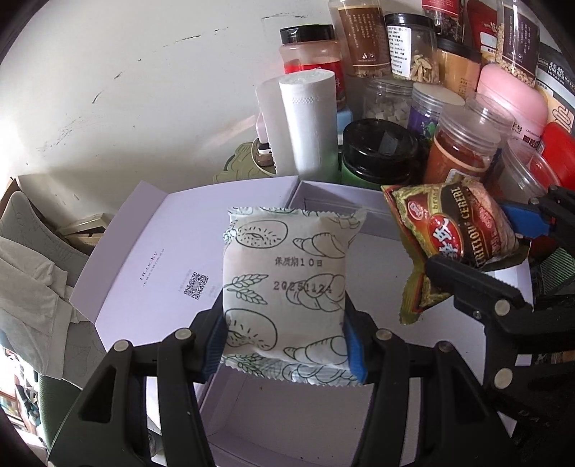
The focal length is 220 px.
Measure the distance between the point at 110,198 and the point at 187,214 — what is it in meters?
0.405

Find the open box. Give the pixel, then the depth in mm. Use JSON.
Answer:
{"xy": [323, 413], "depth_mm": 125}

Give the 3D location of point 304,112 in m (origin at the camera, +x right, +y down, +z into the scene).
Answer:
(0.017, -0.099, 0.163)

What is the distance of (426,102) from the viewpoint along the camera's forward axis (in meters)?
0.155

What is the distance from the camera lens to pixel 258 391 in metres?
0.141

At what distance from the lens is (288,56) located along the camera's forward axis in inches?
7.50

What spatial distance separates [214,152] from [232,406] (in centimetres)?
36.8

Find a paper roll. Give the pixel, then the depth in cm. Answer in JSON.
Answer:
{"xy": [309, 122], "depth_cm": 17.2}

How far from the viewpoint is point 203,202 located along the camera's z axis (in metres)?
0.230

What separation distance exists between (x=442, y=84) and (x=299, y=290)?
278 millimetres

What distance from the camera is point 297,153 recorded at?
201 mm

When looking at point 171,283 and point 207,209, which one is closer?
point 171,283

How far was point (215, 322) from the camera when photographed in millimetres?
82

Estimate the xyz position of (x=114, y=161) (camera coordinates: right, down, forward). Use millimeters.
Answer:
(-362, -150, 349)

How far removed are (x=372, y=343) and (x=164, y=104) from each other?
389mm

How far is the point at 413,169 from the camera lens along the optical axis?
0.558 ft

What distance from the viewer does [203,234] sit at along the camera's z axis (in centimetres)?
19.2

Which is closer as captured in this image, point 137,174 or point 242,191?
point 242,191

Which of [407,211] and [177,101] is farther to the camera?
[177,101]
